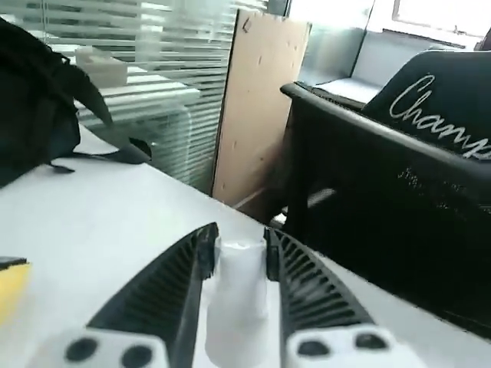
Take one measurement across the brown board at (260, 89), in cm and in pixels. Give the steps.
True size ≈ 53.3 cm
Edge pixels: (240, 204), (274, 16)
Size in pixels = sqrt((274 - 240)^2 + (204 - 16)^2) = 191 px
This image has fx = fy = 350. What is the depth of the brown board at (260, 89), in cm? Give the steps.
Depth = focal length * true size / size in pixels = 350 * 53.3 / 191 = 97.7 cm
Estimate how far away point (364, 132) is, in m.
0.368
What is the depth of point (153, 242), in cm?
39.9
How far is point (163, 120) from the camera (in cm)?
84.5
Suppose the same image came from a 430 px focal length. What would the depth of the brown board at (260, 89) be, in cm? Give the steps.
Depth = focal length * true size / size in pixels = 430 * 53.3 / 191 = 120.0 cm
